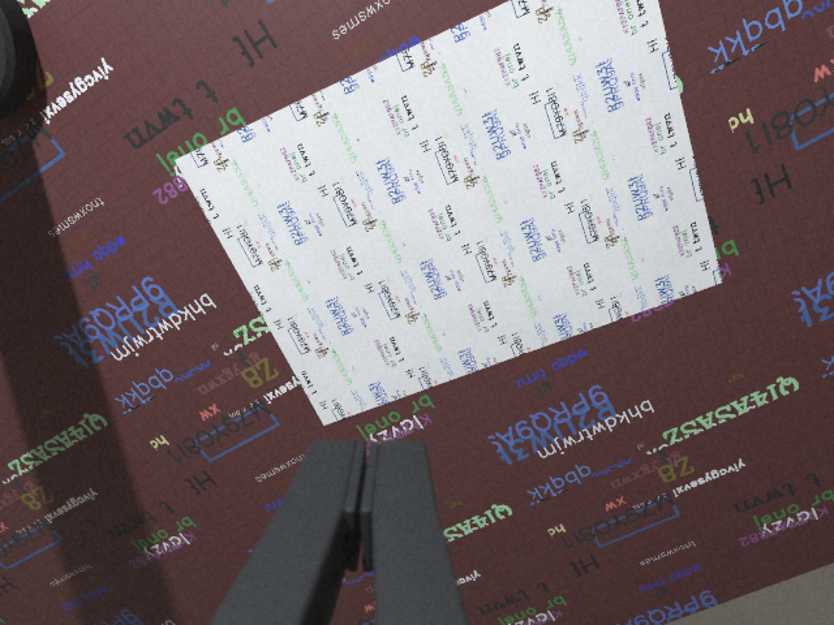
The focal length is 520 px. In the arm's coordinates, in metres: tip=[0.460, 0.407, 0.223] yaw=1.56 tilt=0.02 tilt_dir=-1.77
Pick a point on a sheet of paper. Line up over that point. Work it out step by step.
Sheet of paper: at (464, 201)
Where the gripper would land: (410, 231)
Error right in the image ≈ 0.034 m
Error up in the image ≈ 0.020 m
Image right, in the arm's axes = (cos(yaw), sin(yaw)) = (cos(1.56), sin(1.56)) = (0.011, 1.000)
Image up, in the arm's axes = (-sin(yaw), cos(yaw)) = (-1.000, 0.011)
Move = error right · image right + error up · image up = 0.034 · (0.011, 1.000) + 0.020 · (-1.000, 0.011) = (-0.020, 0.034) m
New position = tip + move = (0.460, 0.407) + (-0.020, 0.034) = (0.440, 0.441) m
Distance to move = √((-0.020)² + 0.034²) = 0.039 m
Already lined up (within 0.02 m)? 0.039 ≥ 0.02, so no
